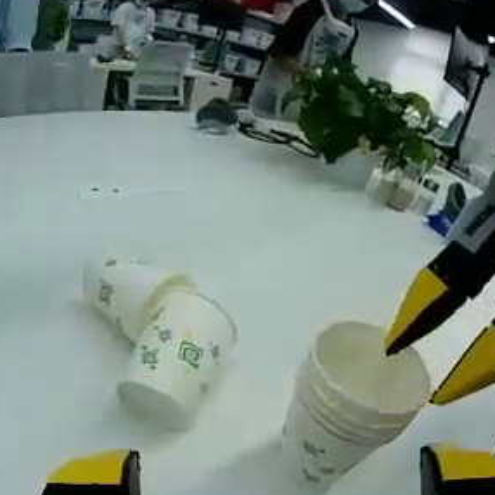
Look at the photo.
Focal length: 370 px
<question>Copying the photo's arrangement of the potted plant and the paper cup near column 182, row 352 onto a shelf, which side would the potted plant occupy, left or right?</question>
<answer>Right.</answer>
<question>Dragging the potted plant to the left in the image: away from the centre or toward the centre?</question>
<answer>Toward the centre.</answer>
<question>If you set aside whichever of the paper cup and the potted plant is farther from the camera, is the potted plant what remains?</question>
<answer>No.</answer>
